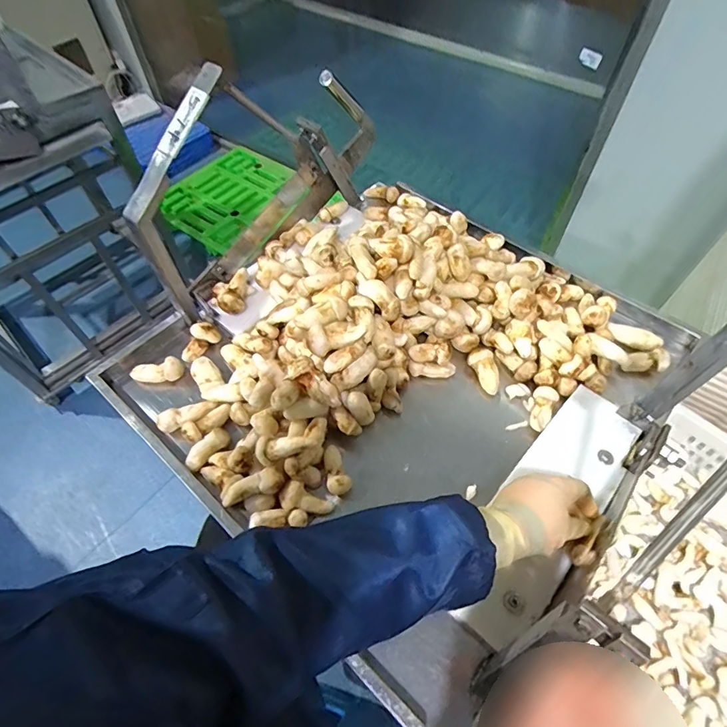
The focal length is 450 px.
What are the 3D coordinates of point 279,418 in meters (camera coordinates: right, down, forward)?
(-0.104, 0.068, 0.550)

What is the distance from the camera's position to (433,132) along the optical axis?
2.001 metres

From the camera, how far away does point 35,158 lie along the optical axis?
39.47 inches

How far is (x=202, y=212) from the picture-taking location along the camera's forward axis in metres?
1.731

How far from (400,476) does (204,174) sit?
1.628 meters

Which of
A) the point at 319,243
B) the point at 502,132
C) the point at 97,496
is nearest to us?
the point at 319,243

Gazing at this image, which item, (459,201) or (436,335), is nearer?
(436,335)

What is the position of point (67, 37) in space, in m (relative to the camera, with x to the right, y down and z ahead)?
(-1.076, -1.185, 1.618)

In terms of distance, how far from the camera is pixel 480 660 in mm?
424

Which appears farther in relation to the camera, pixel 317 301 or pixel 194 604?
pixel 317 301

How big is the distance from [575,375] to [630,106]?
0.878 metres

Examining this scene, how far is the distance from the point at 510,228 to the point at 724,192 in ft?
2.507

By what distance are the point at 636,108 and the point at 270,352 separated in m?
1.063

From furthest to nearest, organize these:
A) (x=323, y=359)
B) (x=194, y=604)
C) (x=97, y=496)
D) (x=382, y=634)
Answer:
1. (x=97, y=496)
2. (x=323, y=359)
3. (x=382, y=634)
4. (x=194, y=604)

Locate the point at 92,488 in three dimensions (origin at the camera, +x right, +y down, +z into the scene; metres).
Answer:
(-0.796, 0.367, 1.309)

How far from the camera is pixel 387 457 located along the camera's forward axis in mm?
555

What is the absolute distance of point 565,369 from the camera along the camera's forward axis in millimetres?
548

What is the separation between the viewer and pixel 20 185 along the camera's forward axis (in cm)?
106.9

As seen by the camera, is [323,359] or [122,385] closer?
[323,359]

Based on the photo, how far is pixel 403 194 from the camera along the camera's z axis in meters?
0.767

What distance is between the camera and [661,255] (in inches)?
48.30

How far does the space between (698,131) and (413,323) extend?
0.962 meters

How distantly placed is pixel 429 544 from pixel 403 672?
16.6 cm
